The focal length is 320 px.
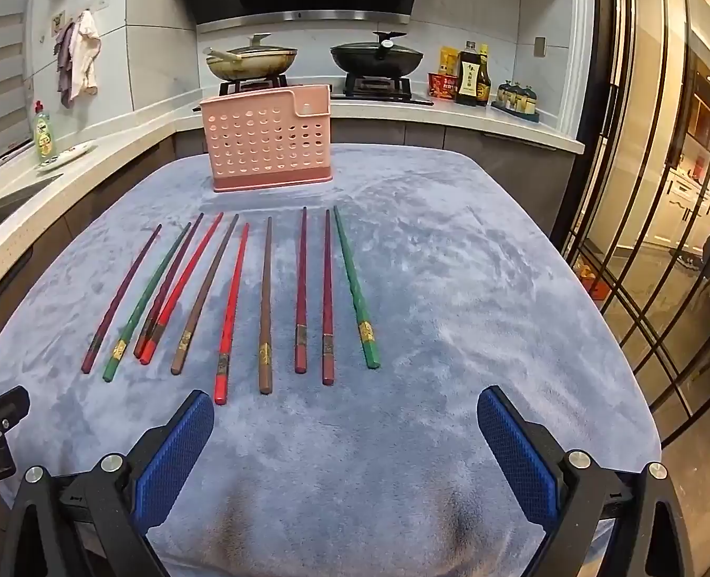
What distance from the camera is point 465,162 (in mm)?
591

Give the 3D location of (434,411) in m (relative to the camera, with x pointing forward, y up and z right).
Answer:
(0.190, -0.076, 0.050)

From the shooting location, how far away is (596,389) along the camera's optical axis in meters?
0.195

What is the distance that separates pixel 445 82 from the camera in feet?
3.529

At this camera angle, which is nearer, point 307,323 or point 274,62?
point 307,323

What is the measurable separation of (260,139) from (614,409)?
1.661ft

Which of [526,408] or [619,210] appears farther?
[619,210]

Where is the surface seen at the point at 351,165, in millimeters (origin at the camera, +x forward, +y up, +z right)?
(532, 211, -5)

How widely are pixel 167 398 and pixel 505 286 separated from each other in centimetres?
29.9

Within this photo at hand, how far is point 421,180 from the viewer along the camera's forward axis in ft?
1.580

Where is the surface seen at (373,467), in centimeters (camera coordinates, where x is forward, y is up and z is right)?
(16.2, -10.0, 1.1)

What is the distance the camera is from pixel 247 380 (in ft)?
0.675

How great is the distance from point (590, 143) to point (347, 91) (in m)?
0.882

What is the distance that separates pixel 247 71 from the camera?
84.2 centimetres

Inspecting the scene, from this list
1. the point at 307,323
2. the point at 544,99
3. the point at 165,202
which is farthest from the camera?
the point at 544,99

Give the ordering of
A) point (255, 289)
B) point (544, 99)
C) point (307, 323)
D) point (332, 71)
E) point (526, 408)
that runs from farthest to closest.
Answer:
point (332, 71) → point (544, 99) → point (255, 289) → point (307, 323) → point (526, 408)

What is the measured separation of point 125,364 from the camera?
20.7 cm

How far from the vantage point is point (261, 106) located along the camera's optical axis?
38.2cm

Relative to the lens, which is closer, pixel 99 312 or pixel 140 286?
pixel 99 312

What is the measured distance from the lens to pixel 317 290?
277mm

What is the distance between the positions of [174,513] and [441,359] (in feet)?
0.660

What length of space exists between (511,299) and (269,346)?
210mm

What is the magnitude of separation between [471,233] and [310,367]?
0.248 m
